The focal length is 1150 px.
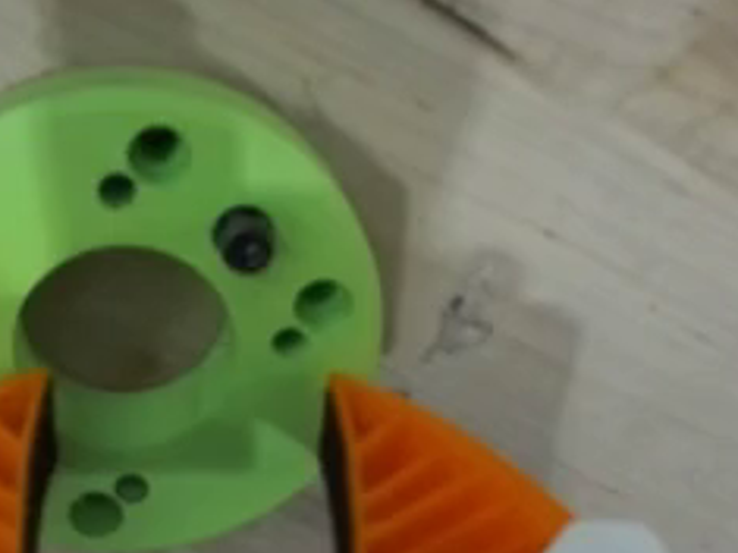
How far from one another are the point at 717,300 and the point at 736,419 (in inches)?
1.14

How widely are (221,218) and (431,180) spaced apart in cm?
3.9

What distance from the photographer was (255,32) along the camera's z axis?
0.20 metres

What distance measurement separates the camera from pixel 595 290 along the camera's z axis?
0.755ft

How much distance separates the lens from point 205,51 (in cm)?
19.5

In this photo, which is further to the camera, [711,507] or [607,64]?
[711,507]

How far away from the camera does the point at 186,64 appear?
0.20 m

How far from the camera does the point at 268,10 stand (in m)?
0.19

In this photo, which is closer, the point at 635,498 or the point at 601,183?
the point at 601,183

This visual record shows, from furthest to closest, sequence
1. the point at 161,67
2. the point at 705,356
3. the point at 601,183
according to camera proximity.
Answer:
1. the point at 705,356
2. the point at 601,183
3. the point at 161,67

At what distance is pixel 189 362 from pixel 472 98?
2.77 inches

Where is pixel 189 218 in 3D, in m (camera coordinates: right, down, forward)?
(-0.031, -0.010, 0.199)

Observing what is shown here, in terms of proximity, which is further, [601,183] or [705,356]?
[705,356]

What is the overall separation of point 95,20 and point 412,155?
61mm

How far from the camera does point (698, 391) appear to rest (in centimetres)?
24.5

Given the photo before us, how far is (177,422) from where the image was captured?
0.21 m

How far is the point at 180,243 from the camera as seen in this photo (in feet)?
0.66

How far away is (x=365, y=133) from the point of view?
0.680ft

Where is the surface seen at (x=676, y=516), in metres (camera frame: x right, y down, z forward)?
(0.064, 0.051, 0.258)

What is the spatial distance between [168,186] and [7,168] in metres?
0.03

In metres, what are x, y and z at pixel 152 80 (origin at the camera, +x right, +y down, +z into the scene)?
(-0.037, -0.034, 0.196)

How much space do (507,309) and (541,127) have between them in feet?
0.12

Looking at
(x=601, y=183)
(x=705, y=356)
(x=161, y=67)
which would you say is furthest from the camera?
(x=705, y=356)
